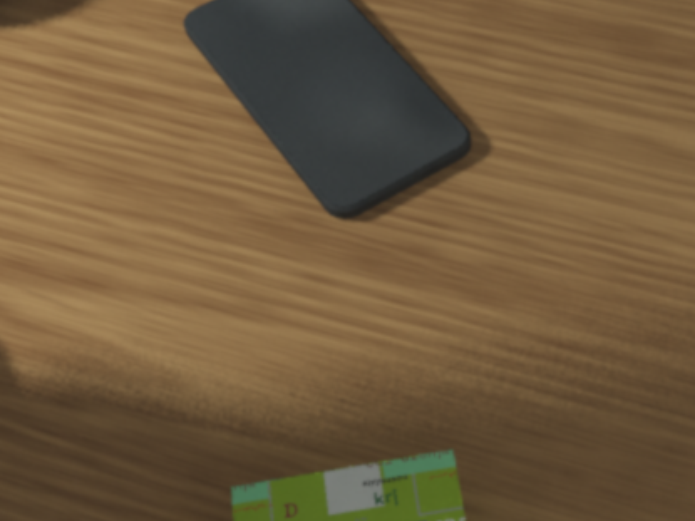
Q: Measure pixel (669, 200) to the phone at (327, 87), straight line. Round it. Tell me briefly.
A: Measured point to point, pixel (669, 200) and the phone at (327, 87) are 17 centimeters apart.
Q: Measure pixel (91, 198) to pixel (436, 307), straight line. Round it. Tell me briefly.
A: Measured point to point, pixel (91, 198) and pixel (436, 307) are 17 centimeters apart.
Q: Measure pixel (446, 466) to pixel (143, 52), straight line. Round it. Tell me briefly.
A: Measured point to point, pixel (446, 466) and pixel (143, 52) are 29 centimeters apart.
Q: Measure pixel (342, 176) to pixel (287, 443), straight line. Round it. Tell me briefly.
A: Measured point to point, pixel (342, 176) and pixel (287, 443) are 13 centimeters apart.
